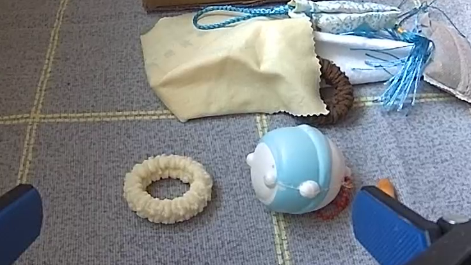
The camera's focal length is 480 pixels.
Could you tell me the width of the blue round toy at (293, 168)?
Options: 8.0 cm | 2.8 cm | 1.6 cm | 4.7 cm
4.7 cm
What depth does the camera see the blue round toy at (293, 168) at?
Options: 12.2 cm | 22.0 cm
22.0 cm
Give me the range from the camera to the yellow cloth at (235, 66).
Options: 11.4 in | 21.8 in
11.4 in
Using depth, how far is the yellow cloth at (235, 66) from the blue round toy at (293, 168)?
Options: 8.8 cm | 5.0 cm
8.8 cm
